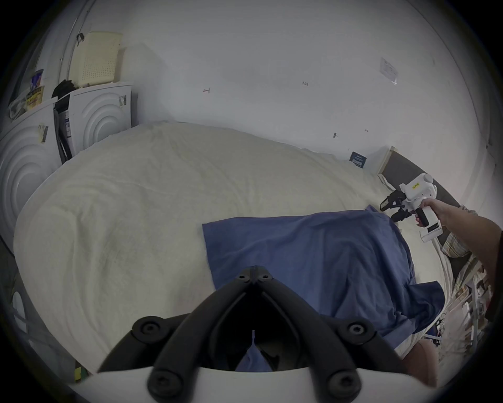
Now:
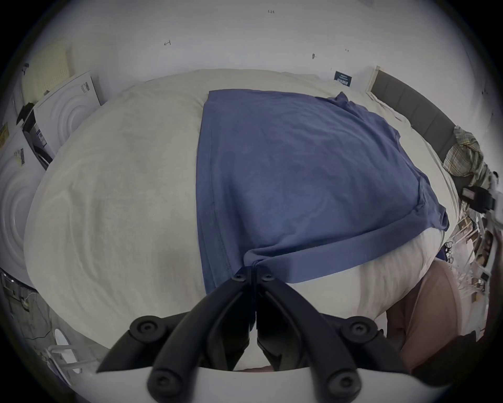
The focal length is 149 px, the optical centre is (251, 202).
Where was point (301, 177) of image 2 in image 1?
hidden
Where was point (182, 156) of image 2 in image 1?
[193, 252]
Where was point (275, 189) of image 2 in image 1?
hidden
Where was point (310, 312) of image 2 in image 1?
on the gripper
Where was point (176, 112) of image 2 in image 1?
[196, 187]
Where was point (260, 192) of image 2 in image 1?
hidden
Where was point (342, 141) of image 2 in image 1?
[344, 253]
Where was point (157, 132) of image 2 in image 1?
[174, 208]
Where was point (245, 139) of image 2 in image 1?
[254, 250]
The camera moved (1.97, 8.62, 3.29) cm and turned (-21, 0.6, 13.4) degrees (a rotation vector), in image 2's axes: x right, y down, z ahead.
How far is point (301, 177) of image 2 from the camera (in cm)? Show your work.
In image 1: hidden, so can't triangulate
Depth by eye ≈ 19.6 cm
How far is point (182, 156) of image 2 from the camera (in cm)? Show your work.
In image 1: (193, 252)
Lens distortion: too large to triangulate
Depth by eye ≈ 20.3 cm
